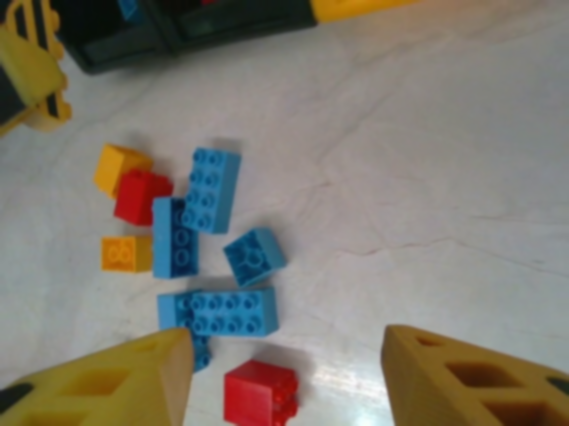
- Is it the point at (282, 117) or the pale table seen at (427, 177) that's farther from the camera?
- The point at (282, 117)
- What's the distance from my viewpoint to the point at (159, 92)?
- 32.4 cm
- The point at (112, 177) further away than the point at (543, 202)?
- Yes
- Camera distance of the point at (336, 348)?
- 23.1 cm
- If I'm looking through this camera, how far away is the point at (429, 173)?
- 20.6 cm
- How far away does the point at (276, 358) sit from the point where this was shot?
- 25.3 cm
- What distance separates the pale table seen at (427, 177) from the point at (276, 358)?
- 16.2 cm
